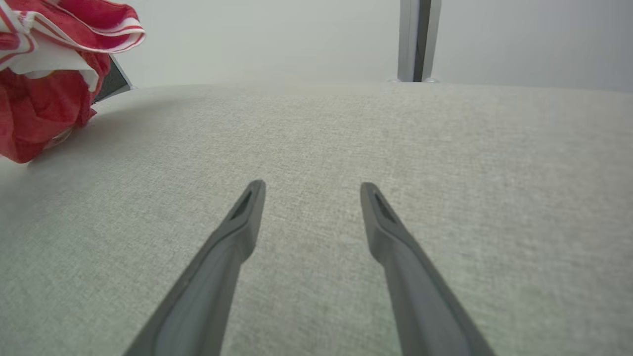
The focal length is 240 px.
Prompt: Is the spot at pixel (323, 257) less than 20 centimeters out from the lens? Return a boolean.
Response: True

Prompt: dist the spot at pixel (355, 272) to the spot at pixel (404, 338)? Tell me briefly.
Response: About 4.8 centimeters.

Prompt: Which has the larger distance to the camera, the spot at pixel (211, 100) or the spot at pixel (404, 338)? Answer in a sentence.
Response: I think the spot at pixel (211, 100).

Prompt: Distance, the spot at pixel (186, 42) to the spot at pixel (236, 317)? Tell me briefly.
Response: Roughly 82.9 centimeters.

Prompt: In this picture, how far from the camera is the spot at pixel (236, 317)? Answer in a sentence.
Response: That's 10.5 centimeters.

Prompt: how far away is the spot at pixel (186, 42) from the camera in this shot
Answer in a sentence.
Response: The camera is 70.4 centimeters from the spot at pixel (186, 42).

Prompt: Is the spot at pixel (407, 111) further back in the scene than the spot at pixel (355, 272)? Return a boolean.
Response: True

